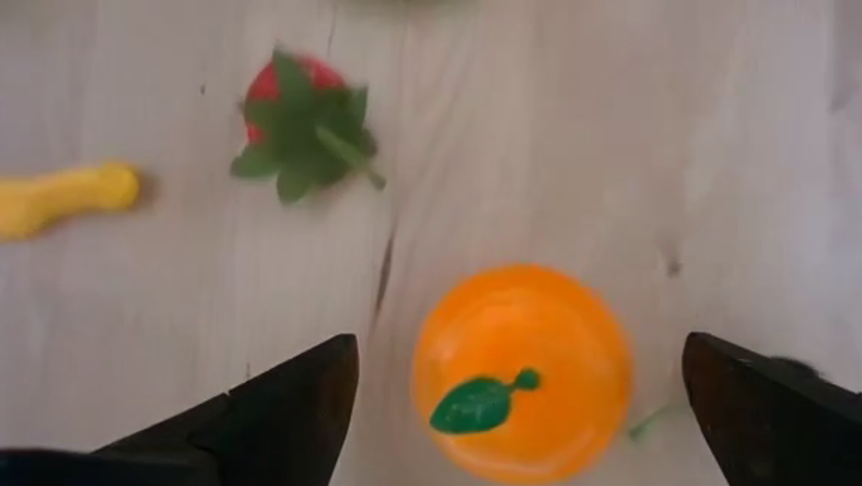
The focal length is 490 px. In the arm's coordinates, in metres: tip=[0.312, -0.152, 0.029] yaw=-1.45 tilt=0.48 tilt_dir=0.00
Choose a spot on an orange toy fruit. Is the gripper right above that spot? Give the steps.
Orange toy fruit: pixel (522, 358)
Where the gripper would land: (509, 358)
Error right in the image ≈ 0.001 m
Error up in the image ≈ 0.000 m
Image right, in the arm's axes = (cos(yaw), sin(yaw)) = (cos(-1.45), sin(-1.45)) = (0.121, -0.993)
Image up, in the arm's axes = (-sin(yaw), cos(yaw)) = (0.993, 0.121)
Move = error right × image right + error up × image up = 0.001 × (0.121, -0.993) + 0.000 × (0.993, 0.121) = (0.000, -0.001) m
Target = tip + move = (0.312, -0.152) + (0.000, -0.001) = (0.312, -0.153) m
Distance to move = √(0.000² + (-0.001)²) = 0.001 m
Lined up (within 0.02 m)? 0.001 < 0.02, so yes
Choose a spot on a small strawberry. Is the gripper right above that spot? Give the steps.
Small strawberry: pixel (312, 147)
Where the gripper would land: (509, 358)
Error right in the image ≈ -0.048 m
Error up in the image ≈ 0.053 m
Image right, in the arm's axes = (cos(yaw), sin(yaw)) = (cos(-1.45), sin(-1.45)) = (0.121, -0.993)
Image up, in the arm's axes = (-sin(yaw), cos(yaw)) = (0.993, 0.121)
Move = error right × image right + error up × image up = -0.048 × (0.121, -0.993) + 0.053 × (0.993, 0.121) = (0.047, 0.054) m
Target = tip + move = (0.312, -0.152) + (0.047, 0.054) = (0.359, -0.098) m
Distance to move = √(0.047² + 0.054²) = 0.072 m
Lined up (within 0.02 m)? 0.072 ≥ 0.02, so no
